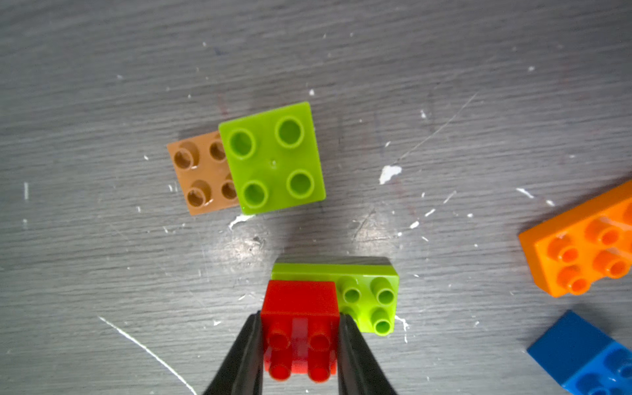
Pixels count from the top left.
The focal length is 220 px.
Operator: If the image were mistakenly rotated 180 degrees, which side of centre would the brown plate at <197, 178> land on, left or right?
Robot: right
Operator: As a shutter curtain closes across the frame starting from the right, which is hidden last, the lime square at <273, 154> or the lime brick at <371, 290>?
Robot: the lime square
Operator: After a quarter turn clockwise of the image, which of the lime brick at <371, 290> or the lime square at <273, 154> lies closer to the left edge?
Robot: the lime brick
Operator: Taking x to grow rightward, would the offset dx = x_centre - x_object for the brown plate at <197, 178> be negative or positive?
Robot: positive
